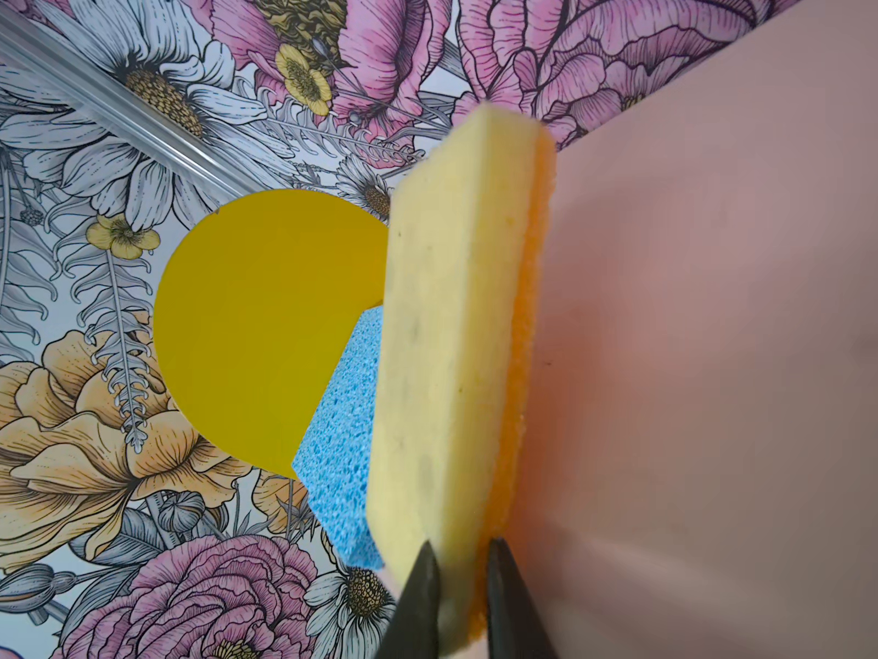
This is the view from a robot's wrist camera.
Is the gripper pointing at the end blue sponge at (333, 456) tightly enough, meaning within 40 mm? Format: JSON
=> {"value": false}
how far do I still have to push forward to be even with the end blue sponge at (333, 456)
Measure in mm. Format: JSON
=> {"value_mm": 94}
